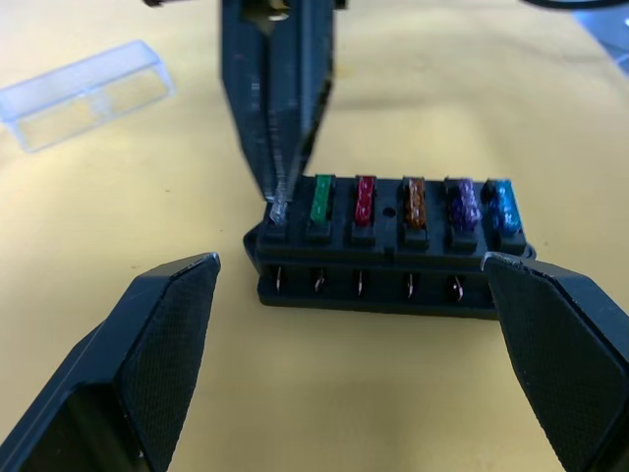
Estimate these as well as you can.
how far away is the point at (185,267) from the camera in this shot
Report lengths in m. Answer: Close to 0.082 meters.
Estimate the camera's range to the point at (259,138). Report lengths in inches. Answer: About 4.5 inches from the camera.
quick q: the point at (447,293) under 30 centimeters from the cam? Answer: yes
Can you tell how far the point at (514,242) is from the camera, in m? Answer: Close to 0.124 meters.
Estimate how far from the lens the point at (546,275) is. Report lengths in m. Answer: Looks like 0.077 meters.
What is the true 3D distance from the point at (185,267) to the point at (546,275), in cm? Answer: About 7.5 centimeters.
